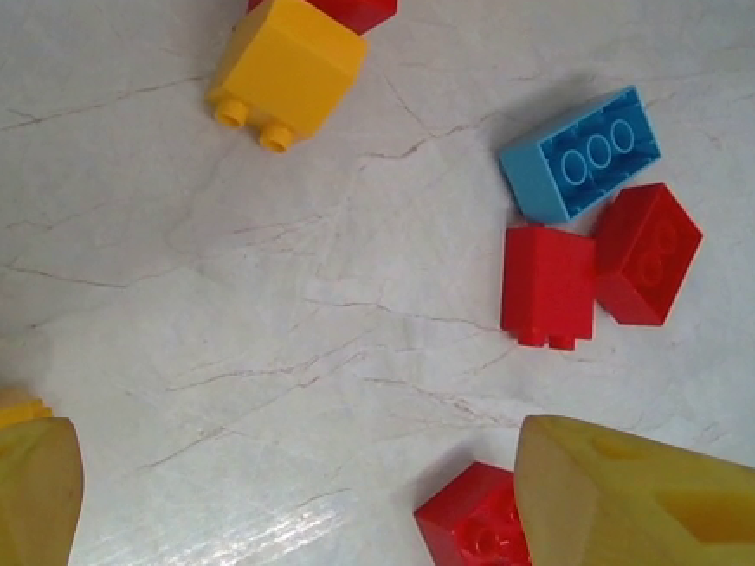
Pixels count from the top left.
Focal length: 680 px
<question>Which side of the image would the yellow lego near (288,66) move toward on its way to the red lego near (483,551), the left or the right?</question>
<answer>right</answer>
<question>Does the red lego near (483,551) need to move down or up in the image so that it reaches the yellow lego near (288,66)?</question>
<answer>up</answer>
